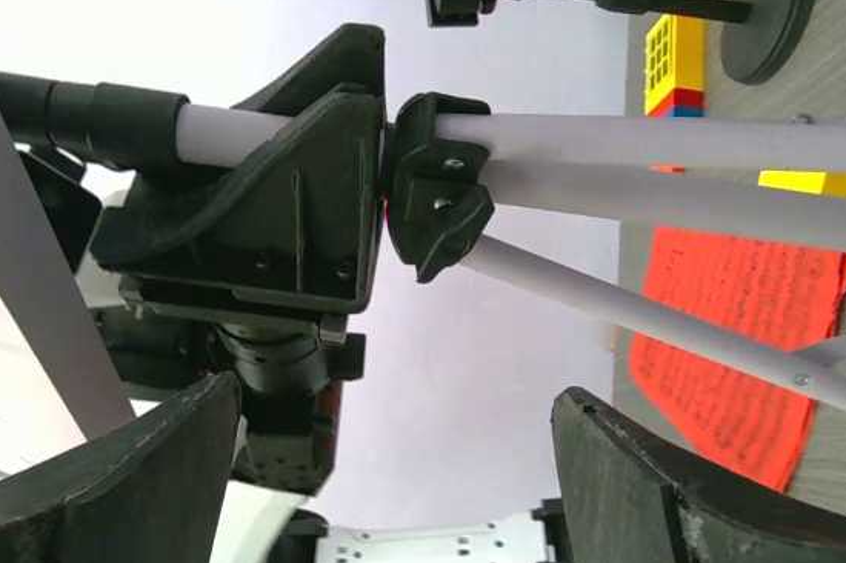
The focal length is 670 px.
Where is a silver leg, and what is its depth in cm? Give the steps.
Location: (620, 194)
Endpoints: (765, 239), (771, 190)
Size in the image = sqrt((771 - 765)^2 + (239 - 190)^2) = 49 px
Physical size: about 1.6 cm
Distance = focal length * physical size / size in the image = 670 * 1.6 / 49 = 21.9 cm
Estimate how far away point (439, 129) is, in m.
0.195
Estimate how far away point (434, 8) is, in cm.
53.6
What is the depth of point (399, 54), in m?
0.922
